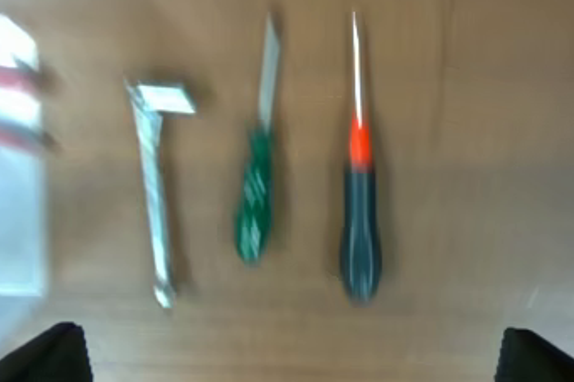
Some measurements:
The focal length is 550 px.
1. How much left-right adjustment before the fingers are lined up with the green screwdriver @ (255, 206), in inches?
0.8in left
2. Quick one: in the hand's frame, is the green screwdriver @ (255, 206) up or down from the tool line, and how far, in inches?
2.9in down
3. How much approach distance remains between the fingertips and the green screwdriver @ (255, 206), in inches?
7.0in
